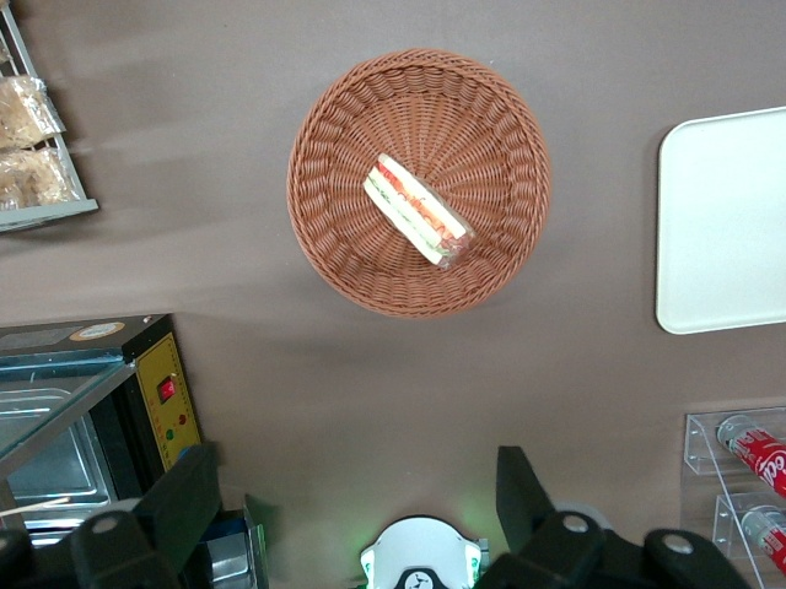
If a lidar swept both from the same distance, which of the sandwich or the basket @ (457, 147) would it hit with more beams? The basket.
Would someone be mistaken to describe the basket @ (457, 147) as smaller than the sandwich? Yes.
